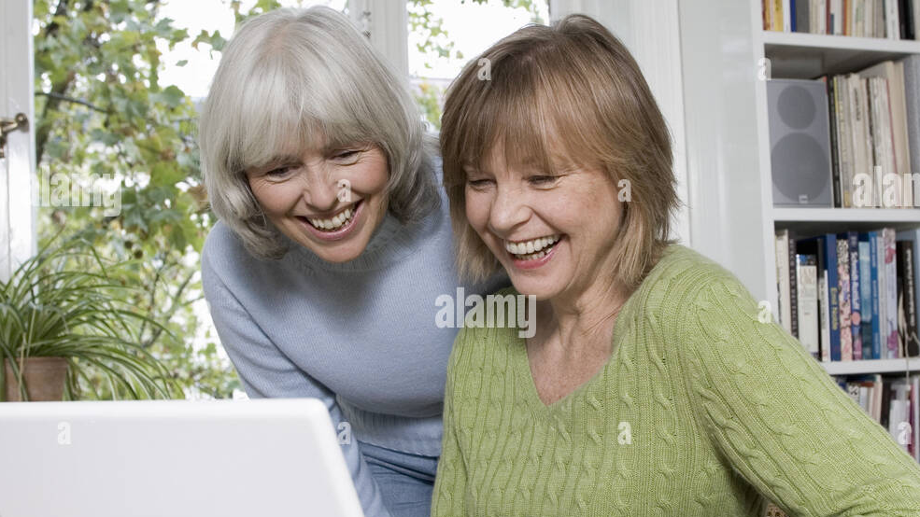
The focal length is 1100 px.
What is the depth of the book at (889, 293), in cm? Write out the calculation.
Opposite edges: (886, 228), (890, 359)
Actual size ≈ 33.4 cm
Apparent size = √((890 - 886)² + (359 - 228)²) = 131 px
Distance = focal length × actual size / apparent size = 1100 × 33.4 / 131 = 280.5 cm
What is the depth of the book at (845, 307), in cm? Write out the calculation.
Opposite edges: (844, 237), (845, 361)
Actual size ≈ 31.2 cm
Apparent size = √((845 - 844)² + (361 - 237)²) = 124 px
Distance = focal length × actual size / apparent size = 1100 × 31.2 / 124 = 276.8 cm
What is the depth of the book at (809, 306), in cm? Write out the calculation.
Opposite edges: (806, 255), (808, 352)
Actual size ≈ 24.3 cm
Apparent size = √((808 - 806)² + (352 - 255)²) = 97 px
Distance = focal length × actual size / apparent size = 1100 × 24.3 / 97 = 275.6 cm
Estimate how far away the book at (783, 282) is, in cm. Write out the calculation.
Opposite edges: (783, 229), (786, 330)
Actual size ≈ 25.0 cm
Apparent size = √((786 - 783)² + (330 - 229)²) = 101 px
Distance = focal length × actual size / apparent size = 1100 × 25.0 / 101 = 272.3 cm
